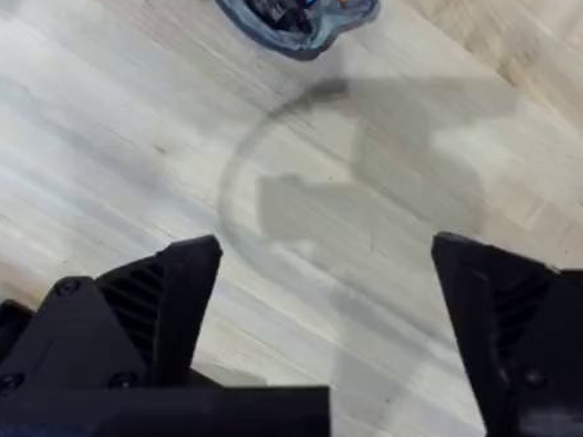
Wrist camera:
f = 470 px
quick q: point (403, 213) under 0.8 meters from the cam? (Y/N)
Y
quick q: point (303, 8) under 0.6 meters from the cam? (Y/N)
Y
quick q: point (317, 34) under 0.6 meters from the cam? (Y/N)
Y
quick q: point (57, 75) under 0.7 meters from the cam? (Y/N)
Y
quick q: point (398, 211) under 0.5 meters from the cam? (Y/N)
Y
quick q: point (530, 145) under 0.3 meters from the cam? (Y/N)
N
